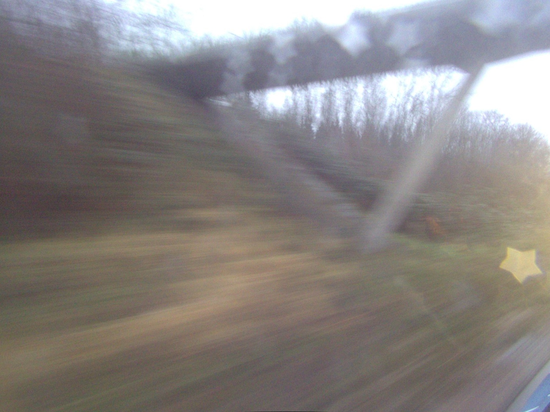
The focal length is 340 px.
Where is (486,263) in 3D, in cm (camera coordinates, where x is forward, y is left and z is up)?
(884, -560, -147)

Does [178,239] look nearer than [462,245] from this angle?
Yes

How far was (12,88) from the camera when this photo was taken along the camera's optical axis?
473 cm

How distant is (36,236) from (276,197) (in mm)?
4185

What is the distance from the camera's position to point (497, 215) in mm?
14775

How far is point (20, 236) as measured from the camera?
4742mm

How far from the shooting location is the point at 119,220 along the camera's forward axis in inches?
208

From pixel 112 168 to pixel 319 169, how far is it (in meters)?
8.98

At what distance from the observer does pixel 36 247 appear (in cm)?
442

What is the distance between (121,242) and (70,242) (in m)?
0.62

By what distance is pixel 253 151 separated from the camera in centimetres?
969

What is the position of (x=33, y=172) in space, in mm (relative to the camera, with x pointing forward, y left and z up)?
(5264, 3625, 488)

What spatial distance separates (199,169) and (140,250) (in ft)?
7.63

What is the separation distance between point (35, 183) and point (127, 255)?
1.68m

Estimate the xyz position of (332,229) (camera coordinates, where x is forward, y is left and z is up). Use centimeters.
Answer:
(810, -137, -54)

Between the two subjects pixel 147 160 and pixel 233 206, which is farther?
pixel 233 206

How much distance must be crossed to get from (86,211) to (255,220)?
2.66 m

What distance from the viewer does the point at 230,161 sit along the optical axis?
7.98 metres

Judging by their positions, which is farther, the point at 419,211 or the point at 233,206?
the point at 419,211

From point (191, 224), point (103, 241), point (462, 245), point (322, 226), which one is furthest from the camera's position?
point (462, 245)

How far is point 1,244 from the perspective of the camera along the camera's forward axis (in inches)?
178

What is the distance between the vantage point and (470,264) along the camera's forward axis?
8522mm

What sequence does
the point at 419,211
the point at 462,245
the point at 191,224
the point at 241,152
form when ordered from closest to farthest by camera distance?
the point at 191,224 < the point at 241,152 < the point at 462,245 < the point at 419,211
